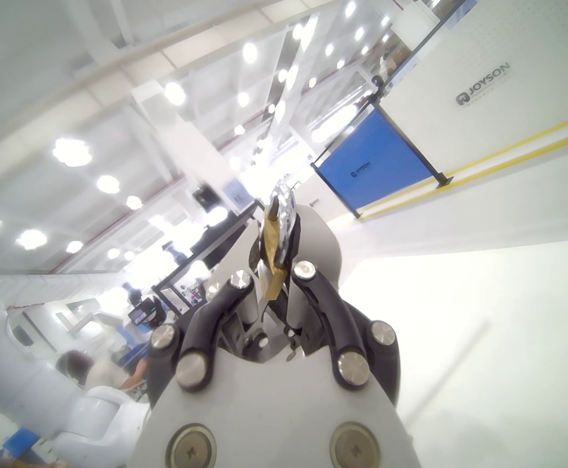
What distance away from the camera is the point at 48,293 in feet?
12.961

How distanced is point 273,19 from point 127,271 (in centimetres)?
661.4

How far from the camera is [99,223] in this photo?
4.560 m

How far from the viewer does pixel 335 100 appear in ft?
21.208

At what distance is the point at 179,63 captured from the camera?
2712 mm

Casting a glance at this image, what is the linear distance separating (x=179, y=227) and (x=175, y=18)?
15.031 feet

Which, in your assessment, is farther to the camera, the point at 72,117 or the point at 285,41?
the point at 285,41

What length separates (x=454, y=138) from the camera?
5.833ft

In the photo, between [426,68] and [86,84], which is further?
[86,84]

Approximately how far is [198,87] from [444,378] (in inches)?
179.65

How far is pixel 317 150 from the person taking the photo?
249.08 inches

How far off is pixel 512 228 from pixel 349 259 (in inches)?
61.52

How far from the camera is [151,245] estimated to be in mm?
5970

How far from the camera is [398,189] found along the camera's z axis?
8.399ft

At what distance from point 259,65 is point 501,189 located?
451.3 centimetres

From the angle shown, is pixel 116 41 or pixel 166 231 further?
pixel 166 231

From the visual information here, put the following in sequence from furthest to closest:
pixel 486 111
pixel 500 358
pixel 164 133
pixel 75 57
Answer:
1. pixel 164 133
2. pixel 75 57
3. pixel 486 111
4. pixel 500 358

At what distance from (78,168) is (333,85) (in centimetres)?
644.6

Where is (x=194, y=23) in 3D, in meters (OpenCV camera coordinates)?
(-1.252, -2.900, 2.954)

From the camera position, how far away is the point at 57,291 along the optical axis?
4.193 metres

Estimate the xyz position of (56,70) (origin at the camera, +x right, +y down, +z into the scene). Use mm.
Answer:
(-2620, -1779, 2226)

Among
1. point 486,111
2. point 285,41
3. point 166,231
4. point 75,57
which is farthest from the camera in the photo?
point 166,231

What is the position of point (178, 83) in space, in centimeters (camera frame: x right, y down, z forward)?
(-159.7, -216.9, 325.0)
